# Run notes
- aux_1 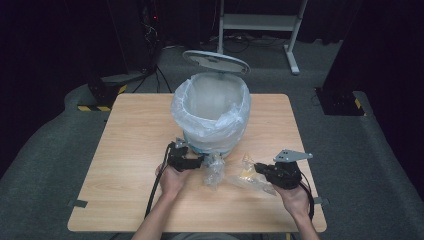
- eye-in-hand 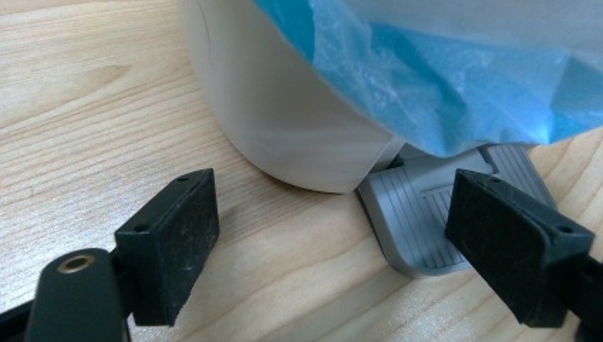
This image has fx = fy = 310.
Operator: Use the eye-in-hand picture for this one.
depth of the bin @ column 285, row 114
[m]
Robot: 0.069 meters
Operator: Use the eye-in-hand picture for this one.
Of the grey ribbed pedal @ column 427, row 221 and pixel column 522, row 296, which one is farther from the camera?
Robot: The grey ribbed pedal @ column 427, row 221
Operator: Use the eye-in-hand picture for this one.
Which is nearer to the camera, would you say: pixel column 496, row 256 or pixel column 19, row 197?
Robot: Pixel column 496, row 256
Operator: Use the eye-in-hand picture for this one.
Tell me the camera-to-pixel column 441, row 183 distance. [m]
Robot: 0.114 meters
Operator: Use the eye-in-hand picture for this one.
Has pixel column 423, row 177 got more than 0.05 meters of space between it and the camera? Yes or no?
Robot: Yes
